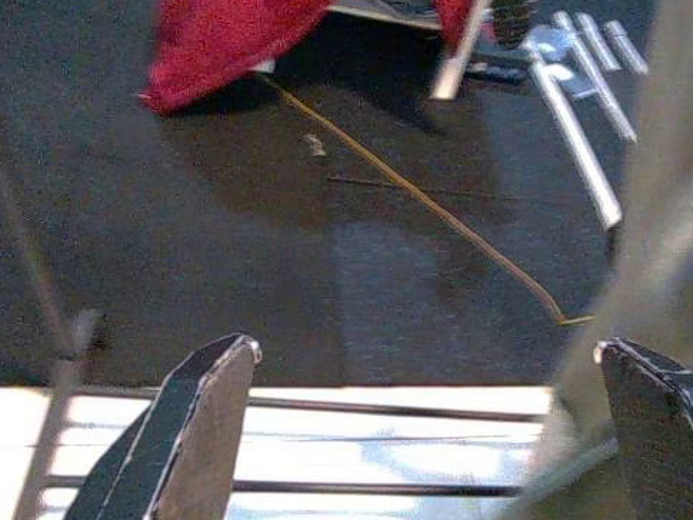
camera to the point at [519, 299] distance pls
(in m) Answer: 0.938
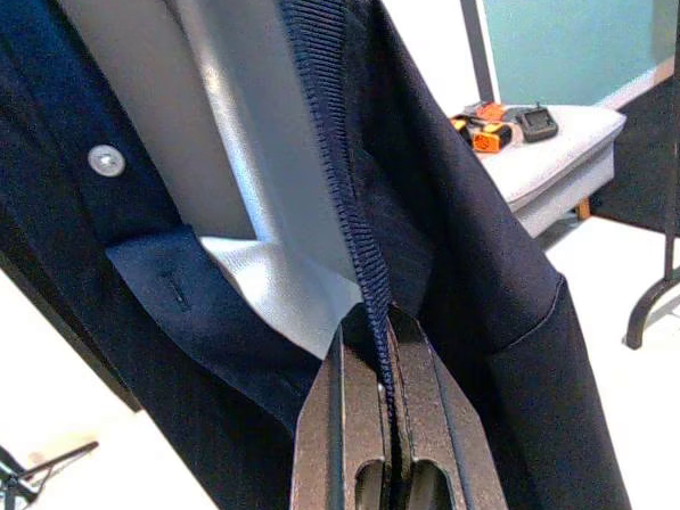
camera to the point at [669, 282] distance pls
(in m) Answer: 0.918
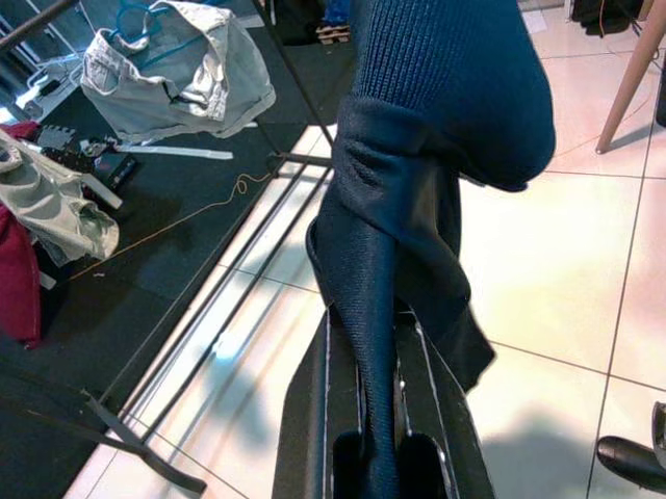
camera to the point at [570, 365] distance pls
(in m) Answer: 0.861
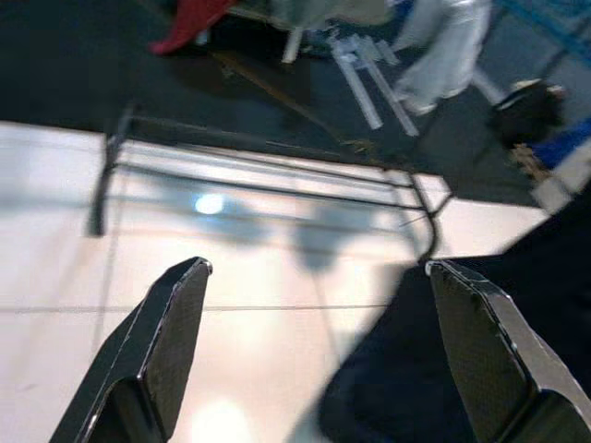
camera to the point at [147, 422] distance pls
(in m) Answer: 0.072
